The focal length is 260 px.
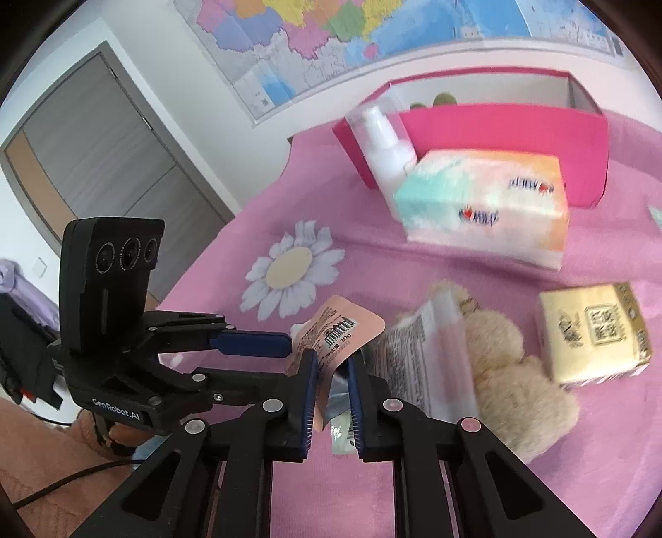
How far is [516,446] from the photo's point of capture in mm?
62

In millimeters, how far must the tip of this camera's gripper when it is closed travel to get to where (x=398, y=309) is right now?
70

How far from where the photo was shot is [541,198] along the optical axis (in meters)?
0.104

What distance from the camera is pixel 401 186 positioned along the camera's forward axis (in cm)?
17.3

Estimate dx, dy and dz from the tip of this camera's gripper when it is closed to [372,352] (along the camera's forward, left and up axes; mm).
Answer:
(11, -21, 2)

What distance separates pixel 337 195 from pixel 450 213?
209 mm

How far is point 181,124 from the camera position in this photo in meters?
0.953

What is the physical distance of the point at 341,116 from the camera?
46.1 centimetres

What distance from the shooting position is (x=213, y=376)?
10.9cm

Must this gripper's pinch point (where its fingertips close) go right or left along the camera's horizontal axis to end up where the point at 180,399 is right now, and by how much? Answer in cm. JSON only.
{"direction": "left", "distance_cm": 6.9}

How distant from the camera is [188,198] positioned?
3.842 feet

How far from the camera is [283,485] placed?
0.127 metres

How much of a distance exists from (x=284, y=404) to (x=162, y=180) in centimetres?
145.7

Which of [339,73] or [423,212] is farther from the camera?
[339,73]

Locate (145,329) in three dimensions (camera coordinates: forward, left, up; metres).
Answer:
(0.142, 0.131, -0.026)

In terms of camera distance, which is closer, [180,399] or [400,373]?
[180,399]

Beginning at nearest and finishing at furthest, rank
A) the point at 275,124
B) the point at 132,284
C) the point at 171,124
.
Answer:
1. the point at 132,284
2. the point at 275,124
3. the point at 171,124

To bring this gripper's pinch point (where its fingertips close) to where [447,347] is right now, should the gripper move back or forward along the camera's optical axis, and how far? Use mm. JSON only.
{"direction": "back", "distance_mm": 22}

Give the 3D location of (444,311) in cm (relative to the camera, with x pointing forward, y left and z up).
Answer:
(11.9, -5.6, -1.0)

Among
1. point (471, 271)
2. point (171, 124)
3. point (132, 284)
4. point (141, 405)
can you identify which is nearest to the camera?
point (141, 405)

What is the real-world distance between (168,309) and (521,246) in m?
0.486

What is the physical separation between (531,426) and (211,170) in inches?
61.16

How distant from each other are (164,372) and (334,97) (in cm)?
56.0

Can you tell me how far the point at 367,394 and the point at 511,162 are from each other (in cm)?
18.0

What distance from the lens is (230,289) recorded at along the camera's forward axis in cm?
30.7

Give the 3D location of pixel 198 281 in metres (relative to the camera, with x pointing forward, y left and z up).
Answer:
(0.381, 0.223, 0.017)

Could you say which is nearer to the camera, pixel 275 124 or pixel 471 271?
pixel 471 271
